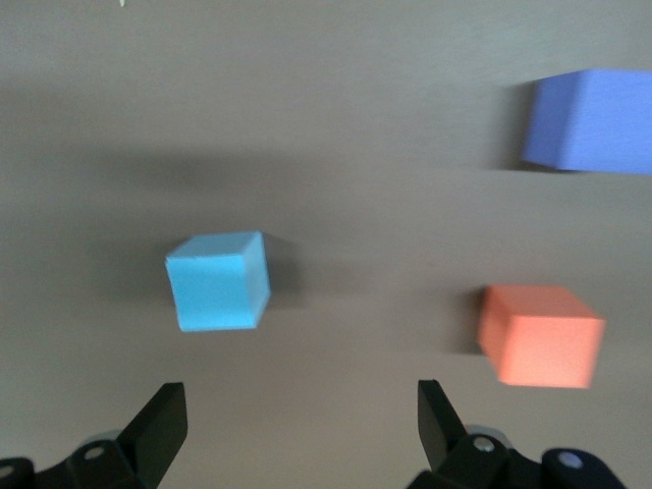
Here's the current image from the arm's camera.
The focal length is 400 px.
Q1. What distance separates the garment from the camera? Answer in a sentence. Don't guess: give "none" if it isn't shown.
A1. none

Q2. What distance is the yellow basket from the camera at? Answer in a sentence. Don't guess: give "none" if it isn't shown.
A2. none

